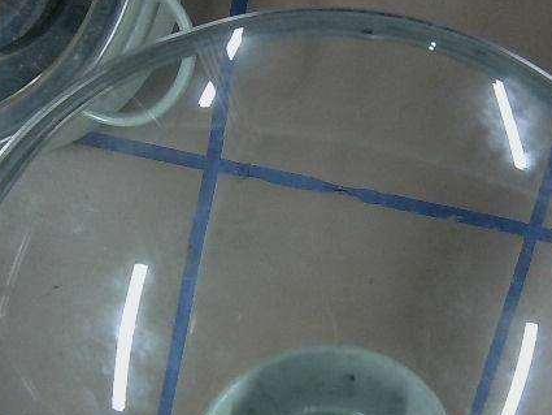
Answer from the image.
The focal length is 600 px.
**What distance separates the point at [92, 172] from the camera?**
Approximately 41.6 centimeters

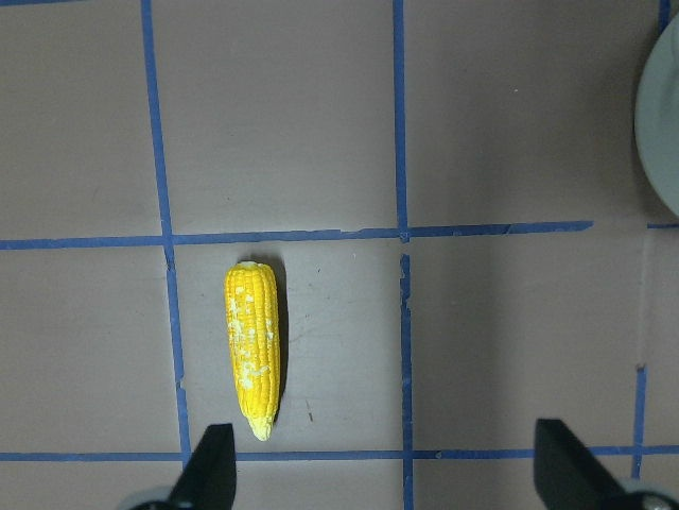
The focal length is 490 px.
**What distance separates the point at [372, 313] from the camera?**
Approximately 49.8 centimeters

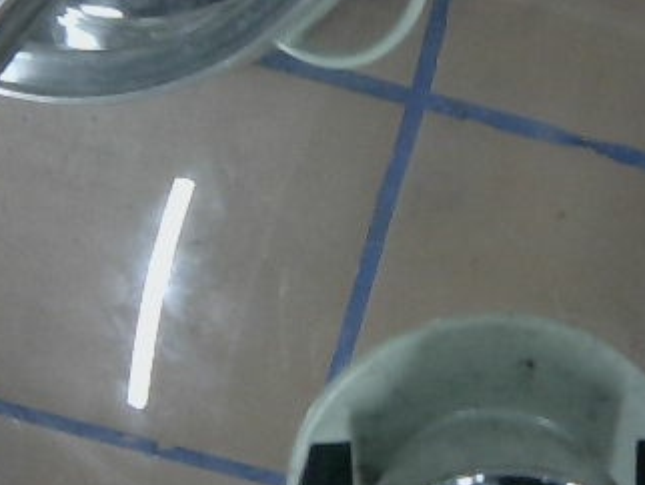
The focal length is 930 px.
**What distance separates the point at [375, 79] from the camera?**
Approximately 47.3 centimeters

